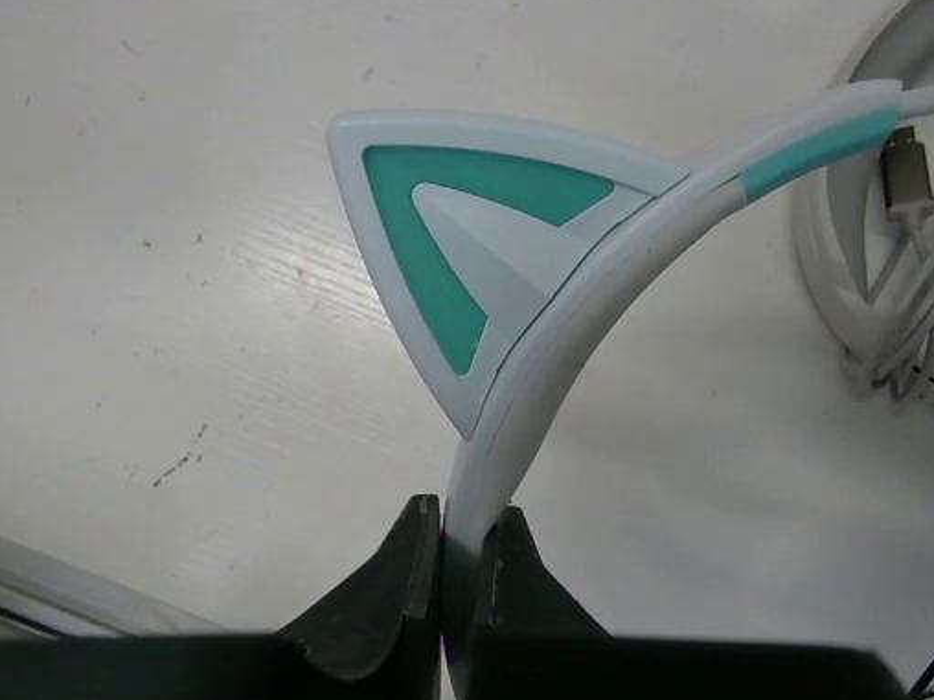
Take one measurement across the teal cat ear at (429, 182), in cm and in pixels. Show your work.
Physical size ≈ 4.0 cm
Opposite edges: (349, 116), (558, 288)
Apparent size = sqrt((558 - 349)^2 + (288 - 116)^2) = 271 px
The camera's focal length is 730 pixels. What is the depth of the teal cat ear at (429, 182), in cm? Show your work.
Distance = focal length * physical size / apparent size = 730 * 4.0 / 271 = 10.8 cm
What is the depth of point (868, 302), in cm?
28.4
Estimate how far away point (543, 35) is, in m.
0.326
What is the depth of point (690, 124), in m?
0.323
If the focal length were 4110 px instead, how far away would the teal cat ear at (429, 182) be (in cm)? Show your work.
Distance = focal length * physical size / apparent size = 4110 * 4.0 / 271 = 60.7 cm
